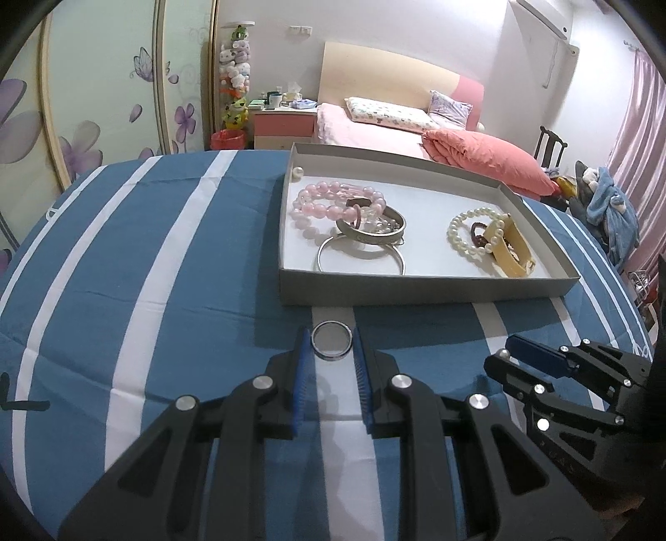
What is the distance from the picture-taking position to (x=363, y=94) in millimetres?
1697

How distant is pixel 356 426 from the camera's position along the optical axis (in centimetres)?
12.1

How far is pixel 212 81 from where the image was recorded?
1.436 meters

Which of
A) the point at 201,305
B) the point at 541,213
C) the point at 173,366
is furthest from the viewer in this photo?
the point at 541,213

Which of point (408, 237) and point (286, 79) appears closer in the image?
point (408, 237)

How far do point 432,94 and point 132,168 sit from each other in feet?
7.330

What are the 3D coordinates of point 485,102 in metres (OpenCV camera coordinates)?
(1.499, -1.656, 1.747)

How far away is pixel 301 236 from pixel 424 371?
0.143m

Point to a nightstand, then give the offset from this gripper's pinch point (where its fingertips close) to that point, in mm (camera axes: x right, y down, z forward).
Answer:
[283,124], offset (-356, -1099, 1480)

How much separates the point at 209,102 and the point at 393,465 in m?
2.317

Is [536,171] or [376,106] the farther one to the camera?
[376,106]

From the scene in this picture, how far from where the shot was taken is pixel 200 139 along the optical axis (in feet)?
5.286

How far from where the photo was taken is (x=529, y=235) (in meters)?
0.279

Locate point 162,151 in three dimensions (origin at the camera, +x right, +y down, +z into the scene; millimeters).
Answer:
(-974, -690, 1104)

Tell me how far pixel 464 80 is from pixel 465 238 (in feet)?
7.718

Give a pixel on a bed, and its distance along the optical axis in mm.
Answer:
(374,124), 1523 mm

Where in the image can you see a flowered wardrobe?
(104, 104)

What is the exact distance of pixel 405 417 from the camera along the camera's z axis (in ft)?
0.214

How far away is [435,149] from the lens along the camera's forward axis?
4.164 feet

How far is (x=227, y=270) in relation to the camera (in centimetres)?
18.2
